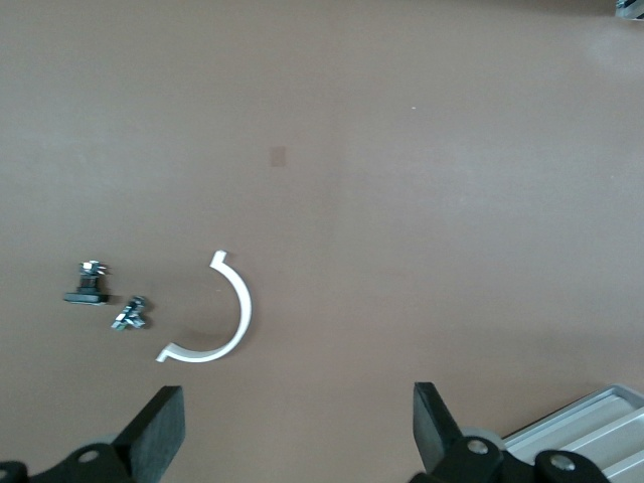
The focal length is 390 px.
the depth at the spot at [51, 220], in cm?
59.4 cm

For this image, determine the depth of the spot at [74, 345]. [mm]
610 mm

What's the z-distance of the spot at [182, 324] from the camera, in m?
0.609 m

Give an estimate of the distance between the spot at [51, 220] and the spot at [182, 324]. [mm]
255 mm

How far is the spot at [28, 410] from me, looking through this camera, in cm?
61.8 cm

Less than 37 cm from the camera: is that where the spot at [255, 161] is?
no

